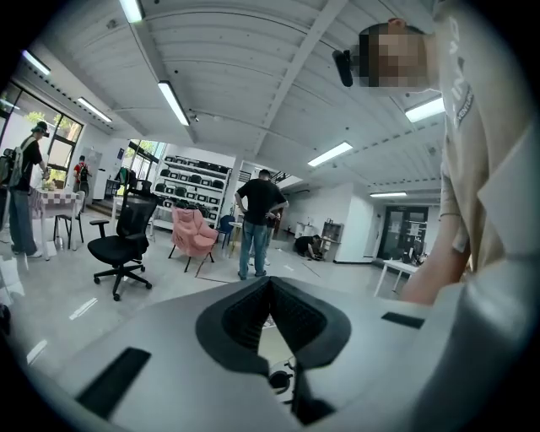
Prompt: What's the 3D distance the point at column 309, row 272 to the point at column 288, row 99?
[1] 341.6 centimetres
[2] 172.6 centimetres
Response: [1] 341.6 centimetres

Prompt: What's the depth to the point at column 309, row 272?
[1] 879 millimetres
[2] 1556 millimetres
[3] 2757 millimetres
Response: [3] 2757 millimetres

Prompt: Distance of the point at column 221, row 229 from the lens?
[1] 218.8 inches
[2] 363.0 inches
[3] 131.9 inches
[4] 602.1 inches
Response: [3] 131.9 inches

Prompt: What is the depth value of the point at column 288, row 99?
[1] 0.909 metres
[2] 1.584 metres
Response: [2] 1.584 metres

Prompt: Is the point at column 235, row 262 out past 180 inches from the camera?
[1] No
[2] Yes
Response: [1] No

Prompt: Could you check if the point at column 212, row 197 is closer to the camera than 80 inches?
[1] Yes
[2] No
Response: [2] No

